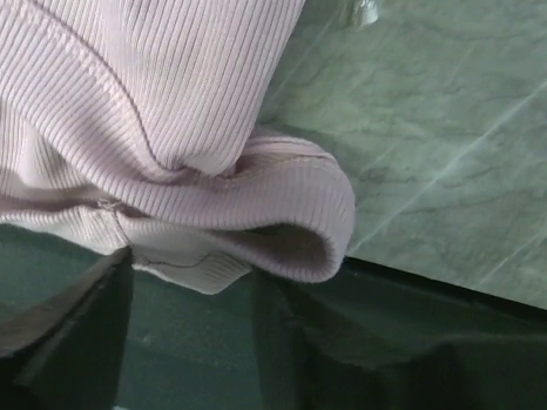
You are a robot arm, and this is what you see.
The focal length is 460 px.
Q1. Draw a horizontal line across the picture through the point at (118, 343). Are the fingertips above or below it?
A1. Above

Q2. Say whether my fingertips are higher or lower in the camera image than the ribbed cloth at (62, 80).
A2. Lower

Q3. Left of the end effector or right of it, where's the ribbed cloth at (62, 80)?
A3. Left

